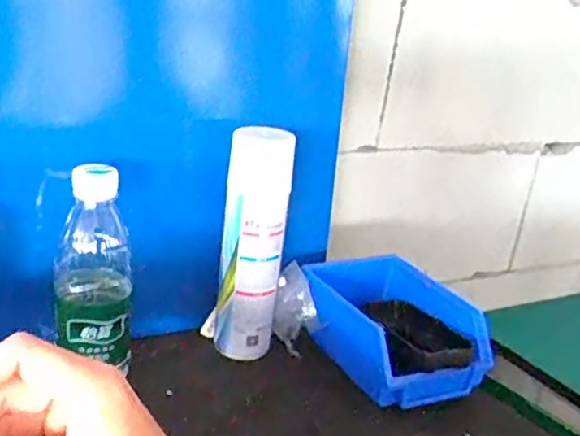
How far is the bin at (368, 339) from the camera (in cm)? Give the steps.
Endpoints: (310, 334), (489, 334)
Real size ≈ 15.7 cm
Size in the image = 489 - 310 = 179 px
Focal length ≈ 620 px
Depth = focal length * real size / size in the image = 620 * 15.7 / 179 = 54.4 cm
